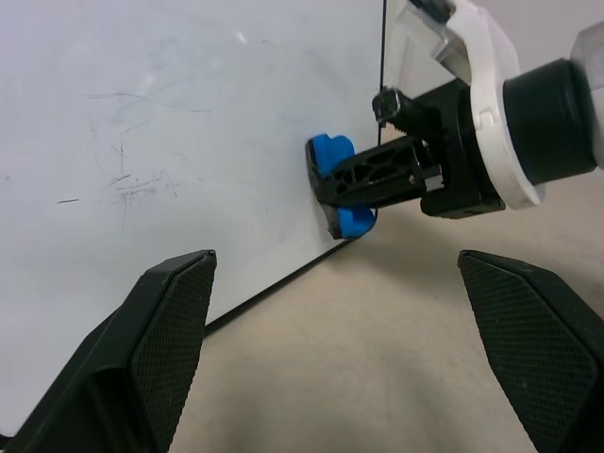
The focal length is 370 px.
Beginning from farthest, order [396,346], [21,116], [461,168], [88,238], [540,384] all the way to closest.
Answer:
[396,346]
[461,168]
[88,238]
[21,116]
[540,384]

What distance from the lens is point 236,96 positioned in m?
0.169

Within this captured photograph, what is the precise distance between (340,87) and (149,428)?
217mm

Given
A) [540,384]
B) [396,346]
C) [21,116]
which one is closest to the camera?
[540,384]

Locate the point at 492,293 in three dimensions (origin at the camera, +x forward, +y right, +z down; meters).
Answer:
(0.086, 0.044, 0.015)

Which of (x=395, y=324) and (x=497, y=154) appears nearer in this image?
(x=497, y=154)

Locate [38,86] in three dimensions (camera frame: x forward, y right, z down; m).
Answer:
(0.107, -0.077, -0.041)

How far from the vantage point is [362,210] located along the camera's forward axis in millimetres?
227

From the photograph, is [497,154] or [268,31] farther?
[268,31]

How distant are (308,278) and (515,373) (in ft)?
0.562

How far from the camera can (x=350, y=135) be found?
25.5cm

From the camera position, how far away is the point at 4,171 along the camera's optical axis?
0.342 ft

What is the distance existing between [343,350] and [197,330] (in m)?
0.119

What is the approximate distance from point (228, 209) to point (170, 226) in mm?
32

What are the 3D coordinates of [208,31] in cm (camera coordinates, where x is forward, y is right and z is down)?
(15.1, -3.8, -8.0)

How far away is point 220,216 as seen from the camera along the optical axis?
0.174 meters

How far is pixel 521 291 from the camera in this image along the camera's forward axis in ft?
0.247

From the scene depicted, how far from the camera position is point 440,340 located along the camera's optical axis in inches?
8.00

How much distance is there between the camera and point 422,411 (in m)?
0.162

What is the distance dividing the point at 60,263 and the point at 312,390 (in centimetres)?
11.4

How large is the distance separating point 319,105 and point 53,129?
145 mm

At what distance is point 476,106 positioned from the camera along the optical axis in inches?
5.79
